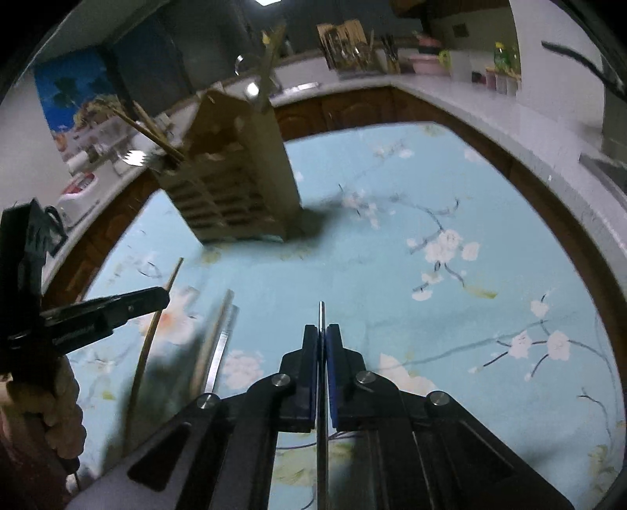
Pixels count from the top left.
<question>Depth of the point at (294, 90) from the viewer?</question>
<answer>The point at (294, 90) sits 1211 mm from the camera.</answer>
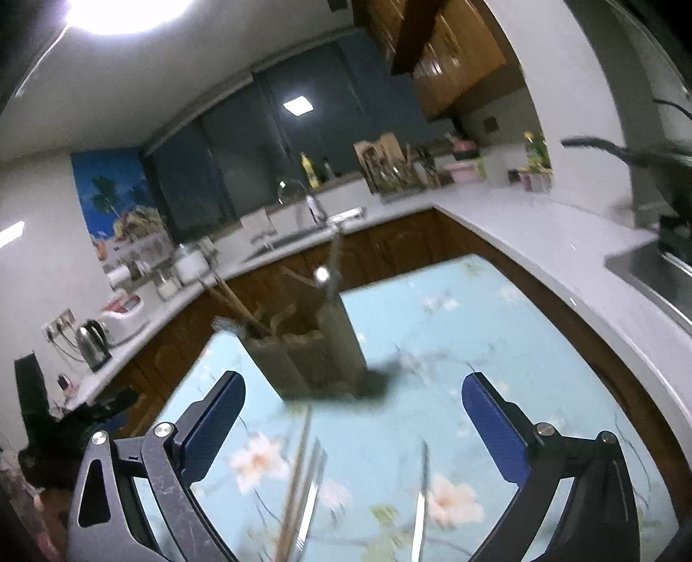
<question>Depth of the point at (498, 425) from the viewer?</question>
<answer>The point at (498, 425) sits 72 mm from the camera.</answer>
